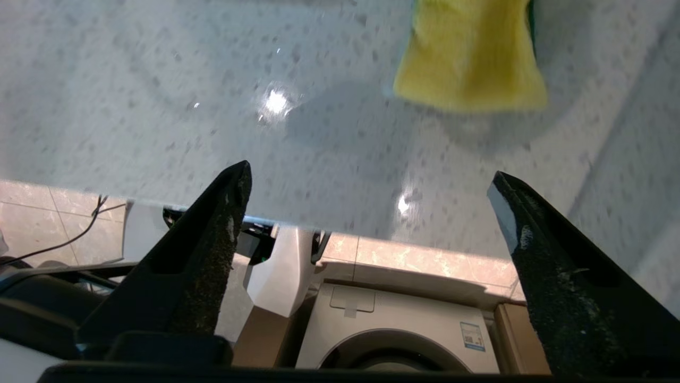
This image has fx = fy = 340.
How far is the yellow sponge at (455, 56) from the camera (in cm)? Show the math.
True size ≈ 4.4 cm
Opposite edges: (402, 56), (535, 56)
Size in the image = 535 - 402 = 133 px
Depth = focal length * true size / size in the image = 340 * 4.4 / 133 = 11.2 cm
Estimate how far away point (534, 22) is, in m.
0.119
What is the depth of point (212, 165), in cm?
16.8
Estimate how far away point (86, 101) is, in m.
0.159
